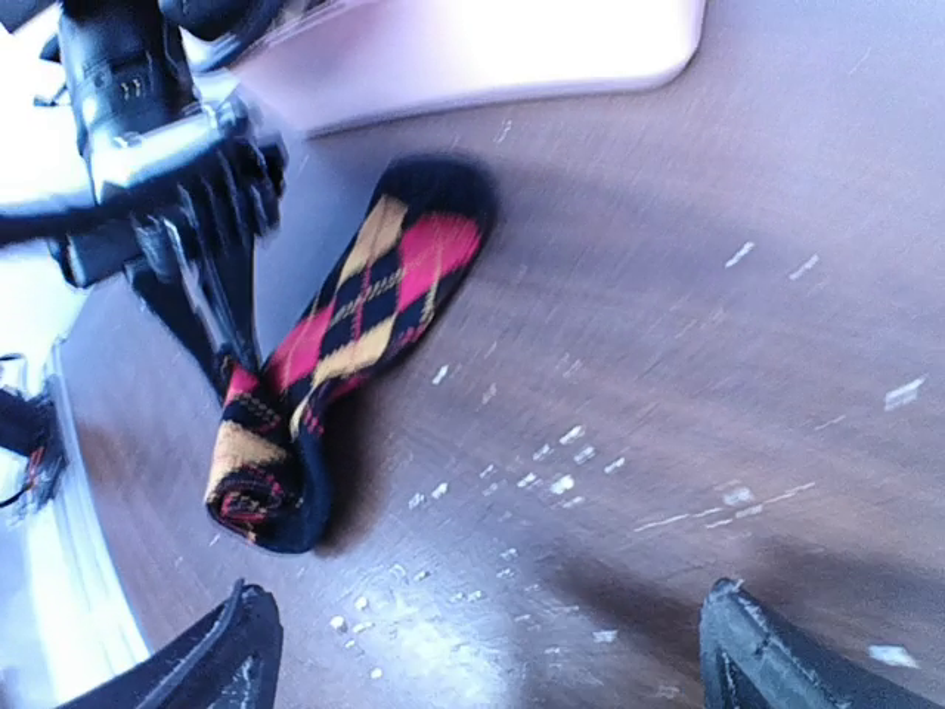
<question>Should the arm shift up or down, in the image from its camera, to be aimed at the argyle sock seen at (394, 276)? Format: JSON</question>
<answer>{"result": "up"}</answer>
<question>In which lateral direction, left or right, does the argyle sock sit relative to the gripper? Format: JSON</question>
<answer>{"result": "left"}</answer>
